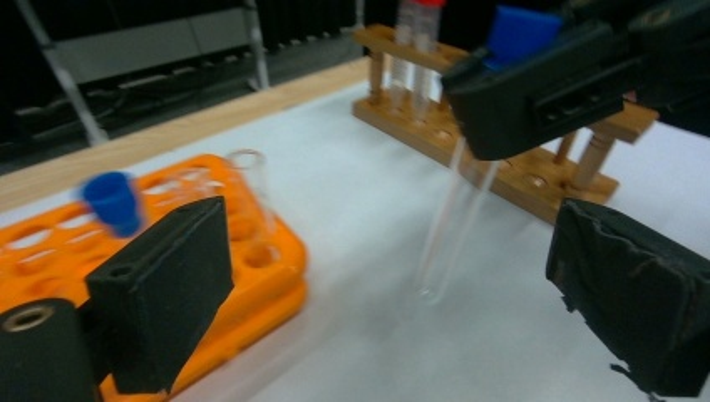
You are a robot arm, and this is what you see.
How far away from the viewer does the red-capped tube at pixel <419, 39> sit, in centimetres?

28.9 centimetres

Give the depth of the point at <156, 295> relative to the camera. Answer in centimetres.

6.4 centimetres

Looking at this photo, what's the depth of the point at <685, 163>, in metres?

0.322 metres

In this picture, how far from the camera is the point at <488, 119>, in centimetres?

9.6 centimetres

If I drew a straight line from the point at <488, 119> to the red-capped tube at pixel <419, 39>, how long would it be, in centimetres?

22.2 centimetres

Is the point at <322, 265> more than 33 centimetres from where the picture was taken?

no

